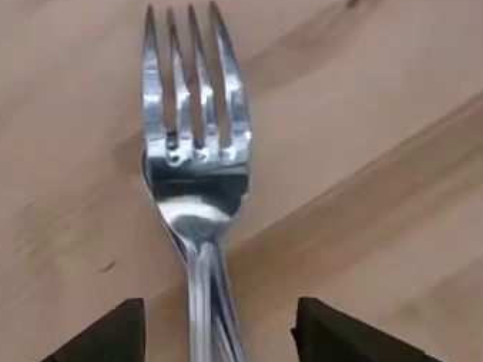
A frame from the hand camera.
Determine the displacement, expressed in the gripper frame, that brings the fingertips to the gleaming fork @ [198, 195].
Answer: 0.1 inches to the left, 0.9 inches up, 1.3 inches forward
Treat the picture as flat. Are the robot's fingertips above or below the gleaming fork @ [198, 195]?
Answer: below
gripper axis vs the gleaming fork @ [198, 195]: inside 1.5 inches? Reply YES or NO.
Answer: YES
